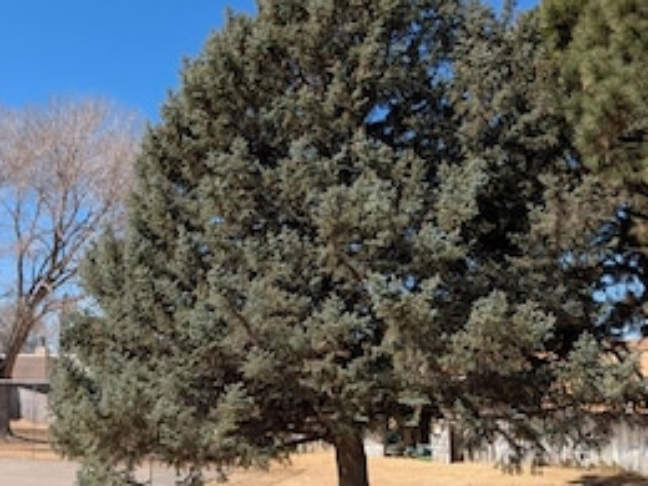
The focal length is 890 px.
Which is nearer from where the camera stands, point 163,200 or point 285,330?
point 285,330

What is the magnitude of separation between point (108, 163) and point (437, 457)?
54.0 ft

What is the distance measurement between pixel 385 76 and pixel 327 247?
100 inches

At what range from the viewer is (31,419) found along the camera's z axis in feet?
144

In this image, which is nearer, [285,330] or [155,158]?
[285,330]

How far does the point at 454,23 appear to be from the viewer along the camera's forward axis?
41.3 feet

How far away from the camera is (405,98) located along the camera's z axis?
11840 millimetres

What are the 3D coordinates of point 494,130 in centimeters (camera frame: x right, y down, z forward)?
(217, -143, 1182)

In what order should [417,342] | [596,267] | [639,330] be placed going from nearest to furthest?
[417,342] < [596,267] < [639,330]

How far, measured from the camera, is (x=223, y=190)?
10.8m

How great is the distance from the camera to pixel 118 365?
10.8 metres

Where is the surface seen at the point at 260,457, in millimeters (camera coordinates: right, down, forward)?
(-775, 2593, 10650)

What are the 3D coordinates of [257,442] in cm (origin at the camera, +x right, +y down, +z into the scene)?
(-81, 242, 1070)

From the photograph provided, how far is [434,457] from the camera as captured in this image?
26.4 metres

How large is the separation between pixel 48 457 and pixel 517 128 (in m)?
23.7

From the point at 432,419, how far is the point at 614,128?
4.21m

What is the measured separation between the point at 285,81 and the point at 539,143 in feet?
11.2

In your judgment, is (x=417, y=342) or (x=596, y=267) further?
(x=596, y=267)

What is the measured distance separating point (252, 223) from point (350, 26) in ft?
9.19

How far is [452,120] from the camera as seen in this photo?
38.3 feet

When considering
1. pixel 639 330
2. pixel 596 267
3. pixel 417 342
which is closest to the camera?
pixel 417 342

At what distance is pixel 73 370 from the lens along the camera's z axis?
11.3 meters

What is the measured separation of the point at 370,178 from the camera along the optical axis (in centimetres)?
1031
